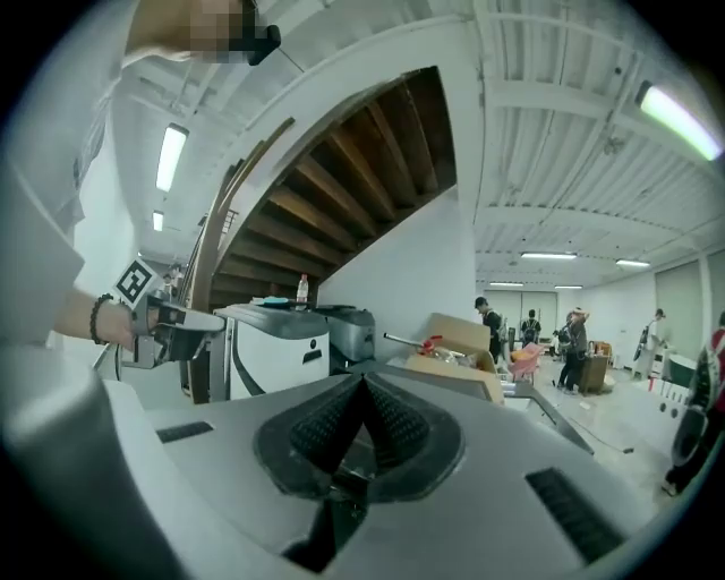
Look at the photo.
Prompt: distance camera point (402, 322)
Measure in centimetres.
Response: 174.4 cm

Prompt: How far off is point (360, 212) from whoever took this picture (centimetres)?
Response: 154.8 cm

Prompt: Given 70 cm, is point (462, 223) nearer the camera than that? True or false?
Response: False

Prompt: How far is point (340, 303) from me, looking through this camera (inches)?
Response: 80.6 in

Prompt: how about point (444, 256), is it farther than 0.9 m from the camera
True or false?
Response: True

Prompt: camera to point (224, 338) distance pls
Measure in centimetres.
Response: 73.6 cm

